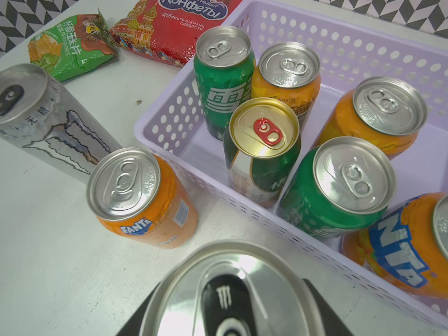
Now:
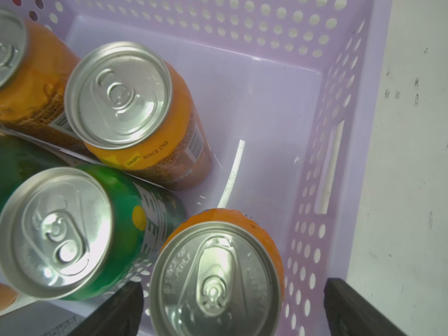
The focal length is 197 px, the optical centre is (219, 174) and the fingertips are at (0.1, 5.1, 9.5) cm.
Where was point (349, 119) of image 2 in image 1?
out of view
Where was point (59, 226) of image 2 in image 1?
[356, 171]
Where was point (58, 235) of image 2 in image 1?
[355, 176]
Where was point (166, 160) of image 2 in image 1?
[397, 155]
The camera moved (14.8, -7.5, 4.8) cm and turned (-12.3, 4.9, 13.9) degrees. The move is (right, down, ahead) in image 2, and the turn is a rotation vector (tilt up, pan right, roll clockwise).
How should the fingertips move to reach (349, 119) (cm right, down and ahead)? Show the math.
Same point in image 1: out of view, so can't triangulate
Depth by eye ≈ 13.8 cm
Right of the camera ≈ 9.1 cm
Down from the camera ≈ -3.6 cm
Offset = (right, down, depth) - fingertips = (9.1, -3.6, 13.8) - (0.1, 5.1, 9.5) = (9.0, -8.7, 4.3) cm
Would the fingertips close on that exact spot? no
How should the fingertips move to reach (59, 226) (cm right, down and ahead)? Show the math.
Same point in image 1: (356, 171)
Lens distortion: small
Corrected for the turn = (356, 171) rotated by (12.3, -4.9, -13.9) degrees = (328, 99)
Shift in x = 328 - 59 = 269 px
Pixels from centre = 328 - 219 = 109 px
Depth = (focal length · move right - pixels from centre · move ahead) / shift = (197 · 14.8 - 109 · 4.8) / 269 = (2915.6 - 523.2) / 269 = 2392.4 / 269 = 8.9 cm
Right of the camera ≈ -7.3 cm
Down from the camera ≈ 2.2 cm
Offset = (right, down, depth) - fingertips = (-7.3, 2.2, 8.9) - (0.1, 5.1, 9.5) = (-7.4, -2.9, -0.6) cm
Would the fingertips close on that exact spot? no
